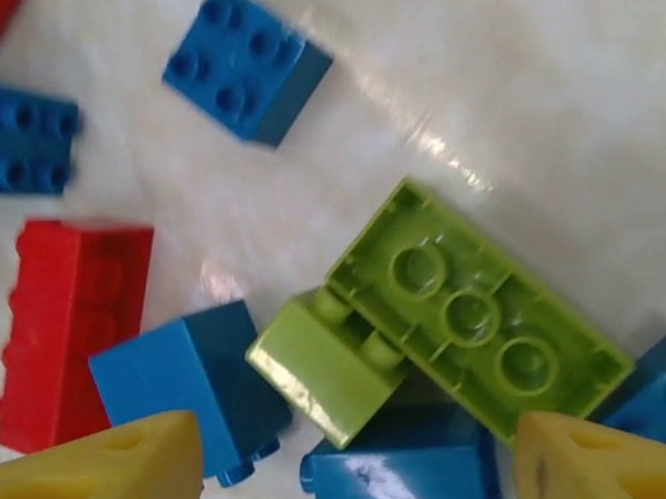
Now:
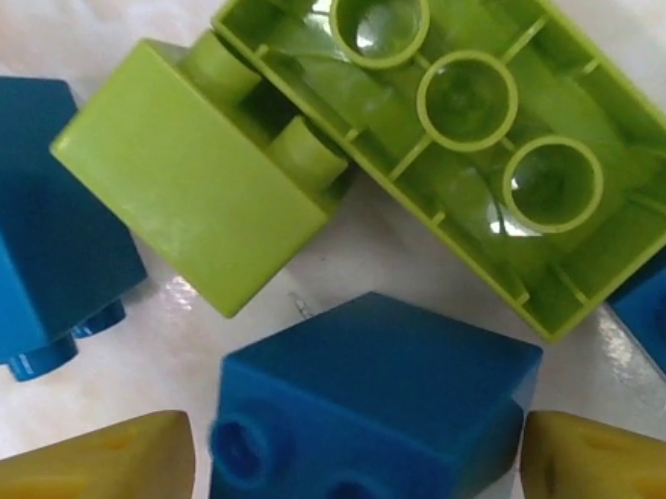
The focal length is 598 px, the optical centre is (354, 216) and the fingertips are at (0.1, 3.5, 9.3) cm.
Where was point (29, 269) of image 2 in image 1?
[231, 421]
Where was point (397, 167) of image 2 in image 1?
[432, 355]
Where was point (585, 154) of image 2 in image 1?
[541, 349]
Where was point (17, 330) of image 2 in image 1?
[224, 456]
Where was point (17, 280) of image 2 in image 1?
[226, 427]
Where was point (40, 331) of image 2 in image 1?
[236, 457]
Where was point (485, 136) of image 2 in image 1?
[482, 338]
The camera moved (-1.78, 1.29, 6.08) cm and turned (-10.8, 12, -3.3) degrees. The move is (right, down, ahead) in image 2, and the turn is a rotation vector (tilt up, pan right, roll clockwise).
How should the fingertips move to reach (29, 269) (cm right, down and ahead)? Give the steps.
Same point in image 1: (231, 421)
Lens distortion: small
Without the rotation = (231, 421) rotated by (10.8, -12, 3.3) degrees = (92, 299)
Shift in x = 92 − 29 = 63 px
Pixels from centre = 92 − 354 = -262 px
Depth = (focal length × move right − pixels from centre × move ahead) / shift = (598 × (-1.78) − (-262) × 6.08) / 63 = (-1064.44 − (-1592.96)) / 63 = 528.52 / 63 = 8.4 cm
Right of the camera = (x − centre x) × depth / focal length = (29 − 354) × 8.4 / 598 = -4.6 cm
Down from the camera = (y − centre y) × depth / focal length = (269 − 216) × 8.4 / 598 = 0.7 cm
From the fingertips = (right, down, depth) − fingertips = (-4.6, 0.7, 8.4) − (0.1, 3.5, 9.3) = (-4.7, -2.8, -0.9) cm
If I closed now, would that point be between the fingertips? no
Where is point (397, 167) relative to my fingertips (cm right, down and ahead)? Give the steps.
Same point in image 1: (432, 355)
Lens distortion: small
Without the rotation = (432, 355) rotated by (10.8, -12, 3.3) degrees = (301, 240)
Shift in x = 301 − 397 = -96 px
Pixels from centre = 301 − 354 = -53 px
Depth = (focal length × move right − pixels from centre × move ahead) / shift = (598 × (-1.78) − (-53) × 6.08) / (-96) = (-1064.44 − (-322.24)) / (-96) = -742.2 / (-96) = 7.7 cm
Right of the camera = (x − centre x) × depth / focal length = (397 − 354) × 7.7 / 598 = 0.6 cm
Down from the camera = (y − centre y) × depth / focal length = (167 − 216) × 7.7 / 598 = -0.6 cm
From the fingertips = (right, down, depth) − fingertips = (0.6, -0.6, 7.7) − (0.1, 3.5, 9.3) = (0.5, -4.1, -1.6) cm
If I closed now, would that point be between the fingertips? no
